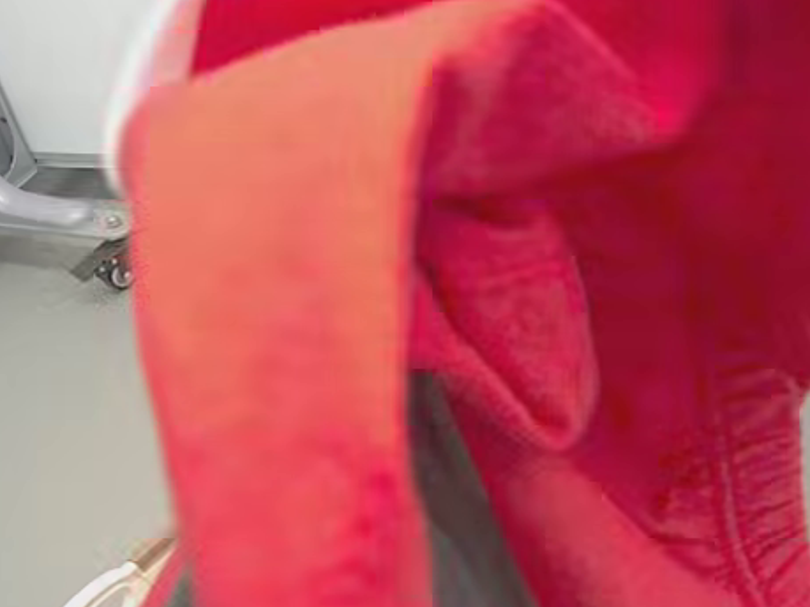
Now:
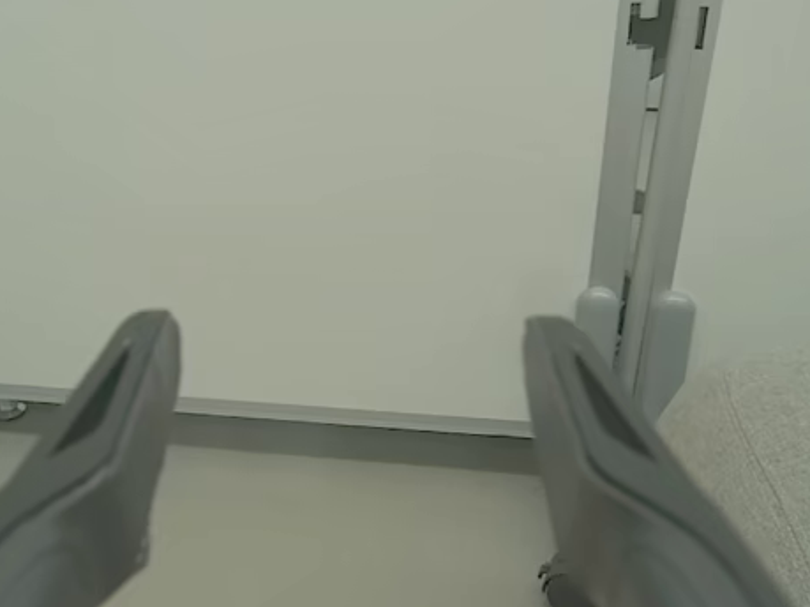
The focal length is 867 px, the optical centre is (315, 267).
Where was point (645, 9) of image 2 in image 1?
out of view
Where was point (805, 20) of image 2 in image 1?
out of view
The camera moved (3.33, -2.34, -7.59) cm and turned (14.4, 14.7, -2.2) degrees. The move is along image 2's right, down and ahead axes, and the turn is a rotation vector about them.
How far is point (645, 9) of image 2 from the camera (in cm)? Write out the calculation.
Match in image 1: out of view, so can't triangulate
Depth ≈ 72.0 cm
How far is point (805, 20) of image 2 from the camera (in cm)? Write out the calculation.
Match in image 1: out of view, so can't triangulate
Depth ≈ 69.8 cm
